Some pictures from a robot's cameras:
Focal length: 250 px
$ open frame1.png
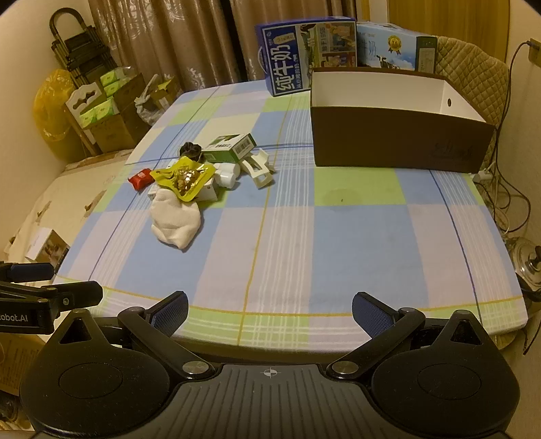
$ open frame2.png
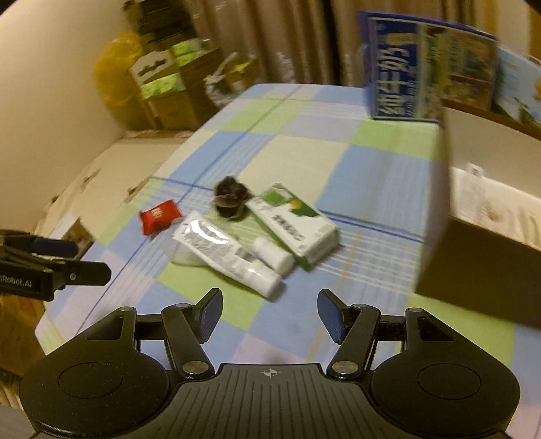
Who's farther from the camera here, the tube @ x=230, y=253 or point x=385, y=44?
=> Point x=385, y=44.
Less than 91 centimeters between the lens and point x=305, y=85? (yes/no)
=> Yes.
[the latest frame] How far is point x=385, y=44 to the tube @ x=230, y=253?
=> 42.7 centimeters.
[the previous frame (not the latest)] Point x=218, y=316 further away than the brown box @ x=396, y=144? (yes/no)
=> No.
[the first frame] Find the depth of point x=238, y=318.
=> 28.3 centimeters.
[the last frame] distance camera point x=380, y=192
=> 33.2 centimeters.
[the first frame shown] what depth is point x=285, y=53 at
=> 59.3 centimeters.
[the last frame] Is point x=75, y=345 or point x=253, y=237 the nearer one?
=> Point x=75, y=345.
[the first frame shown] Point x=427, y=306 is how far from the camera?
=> 24.9 centimeters.
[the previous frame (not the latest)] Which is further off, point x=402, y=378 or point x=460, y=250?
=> Point x=460, y=250.
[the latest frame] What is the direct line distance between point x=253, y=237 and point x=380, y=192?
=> 18.5 centimeters.
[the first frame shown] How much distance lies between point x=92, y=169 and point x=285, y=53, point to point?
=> 121.0 centimeters.
